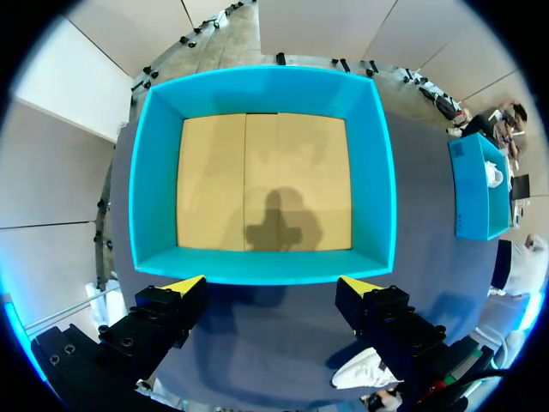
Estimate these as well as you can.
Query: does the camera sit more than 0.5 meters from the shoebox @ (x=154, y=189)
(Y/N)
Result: N
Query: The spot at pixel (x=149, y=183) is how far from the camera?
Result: 24.4 centimeters
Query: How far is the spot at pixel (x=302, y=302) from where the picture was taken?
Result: 34.3 centimeters
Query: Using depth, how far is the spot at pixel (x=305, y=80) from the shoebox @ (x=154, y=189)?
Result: 30.5 centimeters
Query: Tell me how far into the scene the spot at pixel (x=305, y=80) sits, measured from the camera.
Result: 22.8 centimeters
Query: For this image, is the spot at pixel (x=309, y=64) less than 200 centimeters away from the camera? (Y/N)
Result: Y
